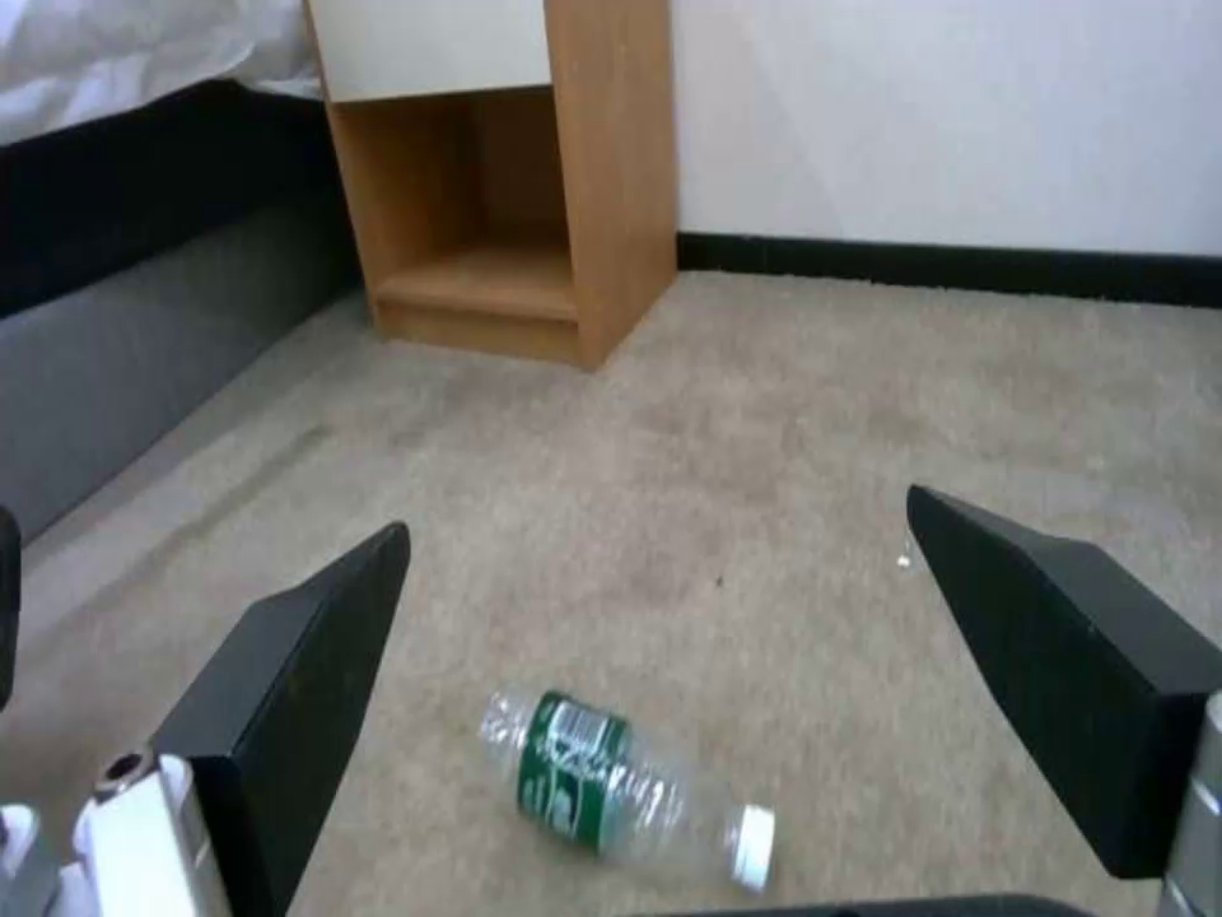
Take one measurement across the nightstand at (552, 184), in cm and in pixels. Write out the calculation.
Physical size ~ 49.9 cm
Opposite edges: (344, 184), (675, 184)
Apparent size = 675 - 344 = 331 px
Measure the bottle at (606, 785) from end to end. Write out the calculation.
Physical size ~ 17.6 cm
Opposite edges: (481, 722), (768, 866)
Apparent size = sqrt((768 - 481)**2 + (866 - 722)**2) = 321 px
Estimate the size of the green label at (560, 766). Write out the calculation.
Physical size ~ 5.2 cm
Opposite edges: (522, 757), (609, 779)
Apparent size = sqrt((609 - 522)**2 + (779 - 757)**2) = 90 px
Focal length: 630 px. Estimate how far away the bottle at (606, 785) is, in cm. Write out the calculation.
Distance from the camera = focal length * physical size / apparent size = 630 * 17.6 / 321 = 34.5 cm
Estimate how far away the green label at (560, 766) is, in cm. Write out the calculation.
Distance from the camera = focal length * physical size / apparent size = 630 * 5.2 / 90 = 36.4 cm
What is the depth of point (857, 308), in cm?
89.0
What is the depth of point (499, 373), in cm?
87.6
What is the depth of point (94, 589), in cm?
63.4
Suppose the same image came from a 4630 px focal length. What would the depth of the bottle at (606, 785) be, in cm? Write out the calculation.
Distance from the camera = focal length * physical size / apparent size = 4630 * 17.6 / 321 = 253.9 cm
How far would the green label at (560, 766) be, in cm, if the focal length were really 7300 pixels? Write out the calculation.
Distance from the camera = focal length * physical size / apparent size = 7300 * 5.2 / 90 = 421.8 cm
